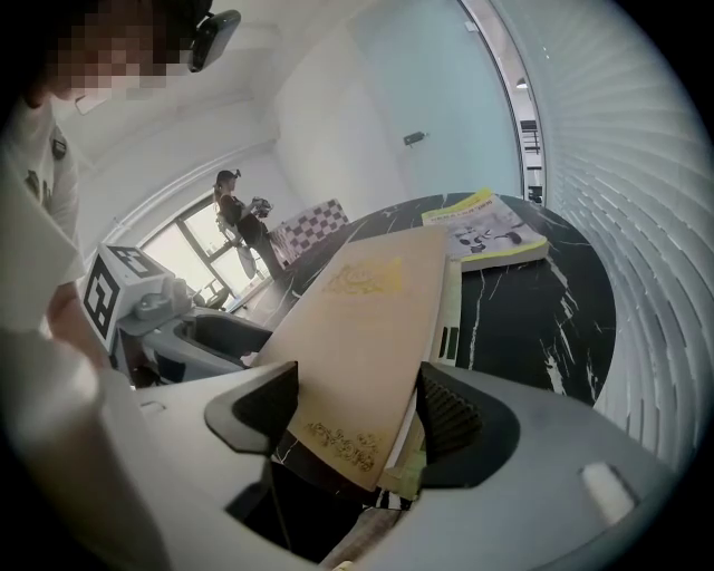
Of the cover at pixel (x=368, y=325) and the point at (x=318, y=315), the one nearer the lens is the cover at pixel (x=368, y=325).
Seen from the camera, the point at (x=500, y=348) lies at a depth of 128mm.
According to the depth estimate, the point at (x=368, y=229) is 549mm from the camera.
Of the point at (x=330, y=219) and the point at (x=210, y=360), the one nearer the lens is the point at (x=210, y=360).
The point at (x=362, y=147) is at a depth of 1537mm.
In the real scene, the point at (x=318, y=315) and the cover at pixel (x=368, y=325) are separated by 51mm, point to point.
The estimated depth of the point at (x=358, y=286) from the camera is 151mm.
